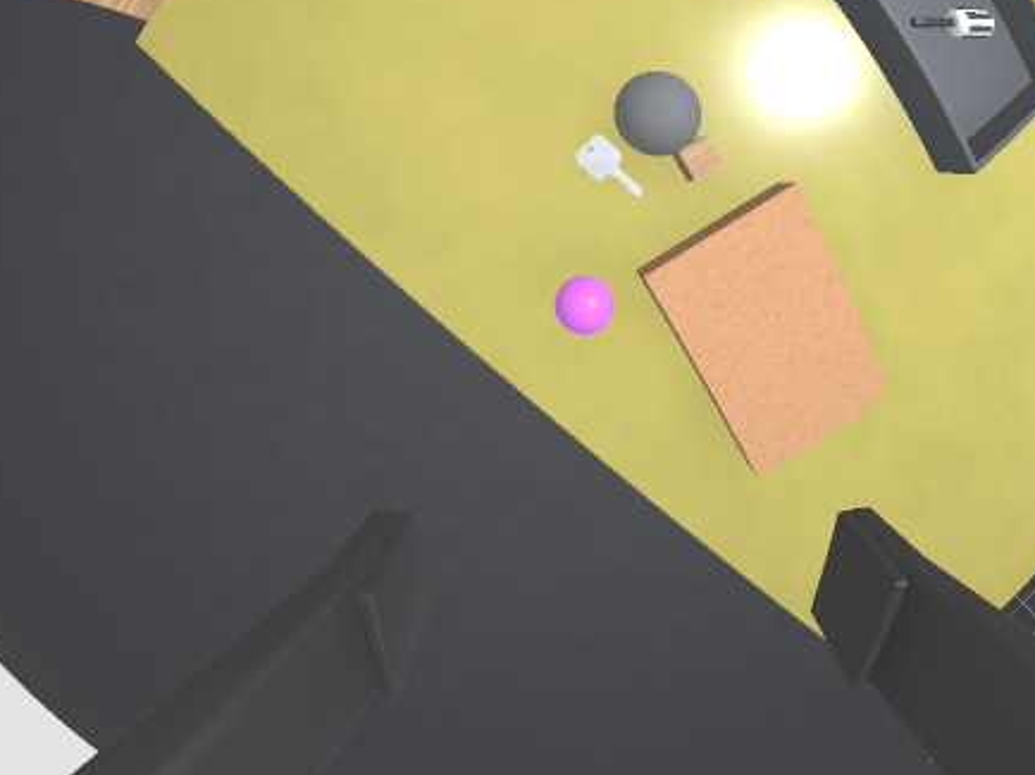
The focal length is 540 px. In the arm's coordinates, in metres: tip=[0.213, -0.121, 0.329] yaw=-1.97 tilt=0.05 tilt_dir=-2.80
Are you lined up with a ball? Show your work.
Ball: pixel (583, 304)
Going straight down, the gripper lands at: (571, 280)
Error right in the picture: about 0.007 m
Error up in the picture: about -0.012 m
Picture right, in the arm's axes = (cos(yaw), sin(yaw)) = (cos(-1.97), sin(-1.97)) = (-0.389, -0.921)
Picture up, in the arm's axes = (-sin(yaw), cos(yaw)) = (0.921, -0.389)
Move = error right * picture right + error up * picture up = 0.007 * (-0.389, -0.921) + (-0.012) * (0.921, -0.389) = (-0.014, -0.002) m
Goal = tip + move = (0.213, -0.121) + (-0.014, -0.002) = (0.199, -0.123) m
Distance to move = sqrt((-0.014)^2 + (-0.002)^2) = 0.014 m
Lined up (within 0.02 m)? 0.014 < 0.02, so yes
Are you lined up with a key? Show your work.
Key: pixel (604, 160)
Going straight down, the gripper lands at: (571, 280)
Error right in the picture: about 0.024 m
Error up in the picture: about 0.080 m
Picture right, in the arm's axes = (cos(yaw), sin(yaw)) = (cos(-1.97), sin(-1.97)) = (-0.389, -0.921)
Picture up, in the arm's axes = (-sin(yaw), cos(yaw)) = (0.921, -0.389)
Move = error right * picture right + error up * picture up = 0.024 * (-0.389, -0.921) + 0.080 * (0.921, -0.389) = (0.064, -0.053) m
Goal = tip + move = (0.213, -0.121) + (0.064, -0.053) = (0.277, -0.174) m
Distance to move = sqrt(0.064^2 + (-0.053)^2) = 0.083 m
Lined up (within 0.02 m)? 0.083 >= 0.02, so no
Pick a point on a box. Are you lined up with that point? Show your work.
Box: pixel (766, 325)
Going straight down, the gripper lands at: (571, 280)
Error right in the picture: about 0.136 m
Error up in the picture: about -0.027 m
Picture right, in the arm's axes = (cos(yaw), sin(yaw)) = (cos(-1.97), sin(-1.97)) = (-0.389, -0.921)
Picture up, in the arm's axes = (-sin(yaw), cos(yaw)) = (0.921, -0.389)
Move = error right * picture right + error up * picture up = 0.136 * (-0.389, -0.921) + (-0.027) * (0.921, -0.389) = (-0.078, -0.115) m
Goal = tip + move = (0.213, -0.121) + (-0.078, -0.115) = (0.135, -0.236) m
Distance to move = sqrt((-0.078)^2 + (-0.115)^2) = 0.139 m
Lined up (within 0.02 m)? 0.139 >= 0.02, so no
